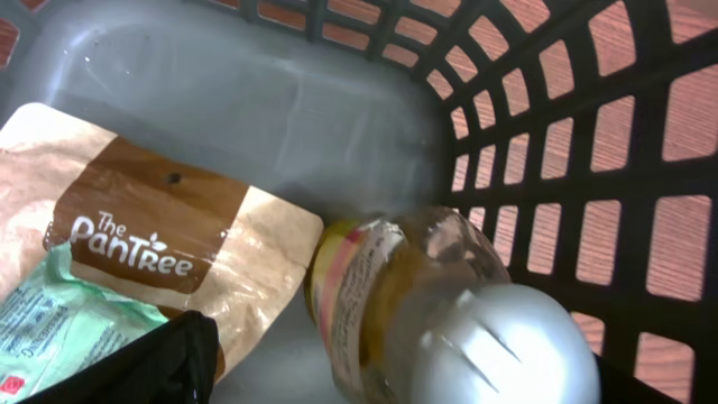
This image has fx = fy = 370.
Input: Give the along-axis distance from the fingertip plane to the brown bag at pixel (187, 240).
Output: It's 7.7 centimeters.
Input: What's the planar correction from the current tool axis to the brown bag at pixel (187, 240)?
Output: You'd move 8.1 centimeters to the left and 2.0 centimeters down.
